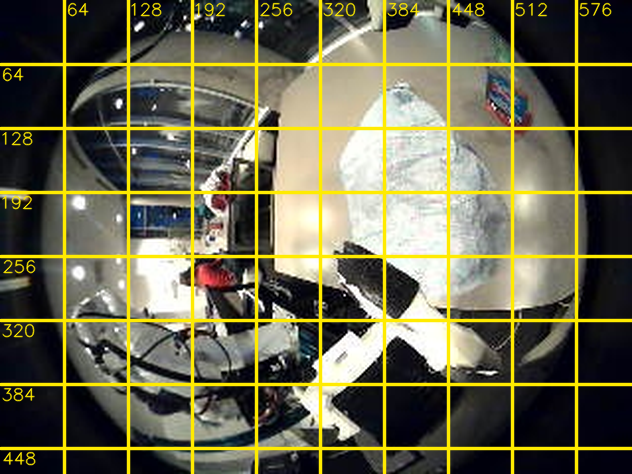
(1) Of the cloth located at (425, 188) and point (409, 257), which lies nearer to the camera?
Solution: the cloth located at (425, 188)
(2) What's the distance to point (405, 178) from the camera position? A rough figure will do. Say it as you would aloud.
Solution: twenty-three centimetres
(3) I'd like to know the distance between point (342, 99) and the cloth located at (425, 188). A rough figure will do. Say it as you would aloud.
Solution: thirty-nine centimetres
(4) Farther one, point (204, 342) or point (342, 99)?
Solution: point (342, 99)
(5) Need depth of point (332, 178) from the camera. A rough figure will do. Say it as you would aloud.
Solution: thirty-nine centimetres
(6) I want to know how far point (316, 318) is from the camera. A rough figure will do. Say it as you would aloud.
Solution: thirty-nine centimetres
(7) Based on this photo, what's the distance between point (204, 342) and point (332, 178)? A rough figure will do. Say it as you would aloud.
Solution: fifty-four centimetres
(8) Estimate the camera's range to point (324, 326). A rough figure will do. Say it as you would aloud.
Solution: thirty-four centimetres
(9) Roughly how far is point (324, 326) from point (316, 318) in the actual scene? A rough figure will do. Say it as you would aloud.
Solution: five centimetres
